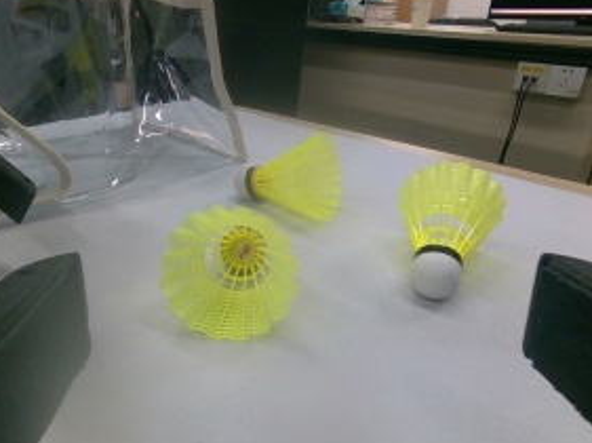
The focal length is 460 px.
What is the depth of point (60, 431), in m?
0.174
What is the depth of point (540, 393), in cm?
19.4
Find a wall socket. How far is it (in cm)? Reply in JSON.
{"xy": [559, 79], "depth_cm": 134.0}
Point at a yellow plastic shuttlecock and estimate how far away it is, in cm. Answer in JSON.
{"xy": [230, 262], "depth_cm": 25.6}
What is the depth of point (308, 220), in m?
0.341
